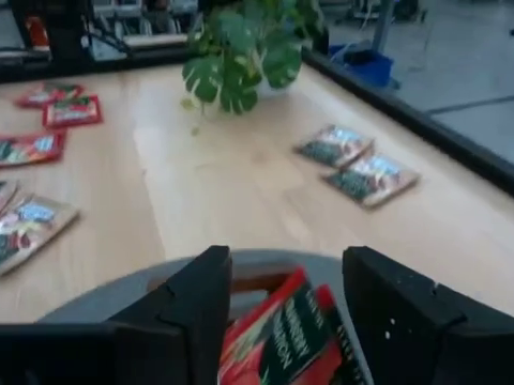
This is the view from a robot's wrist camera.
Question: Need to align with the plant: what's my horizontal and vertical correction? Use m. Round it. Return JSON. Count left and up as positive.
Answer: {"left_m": 0.02, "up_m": 0.08}

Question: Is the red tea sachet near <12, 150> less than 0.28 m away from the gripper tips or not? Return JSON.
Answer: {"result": false}

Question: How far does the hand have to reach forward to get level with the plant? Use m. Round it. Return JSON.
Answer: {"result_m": 0.33}

